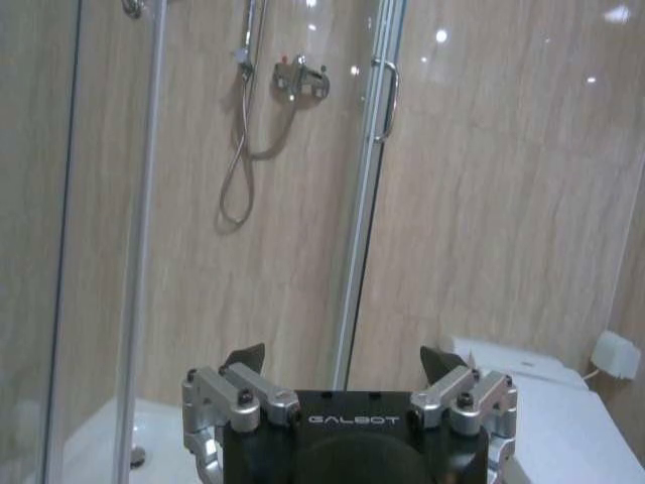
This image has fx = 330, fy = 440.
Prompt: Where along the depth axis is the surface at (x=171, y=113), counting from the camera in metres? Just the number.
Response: 1.24

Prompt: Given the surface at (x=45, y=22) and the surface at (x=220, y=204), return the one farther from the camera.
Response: surface at (x=220, y=204)

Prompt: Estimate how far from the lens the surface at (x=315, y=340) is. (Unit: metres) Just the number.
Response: 1.33

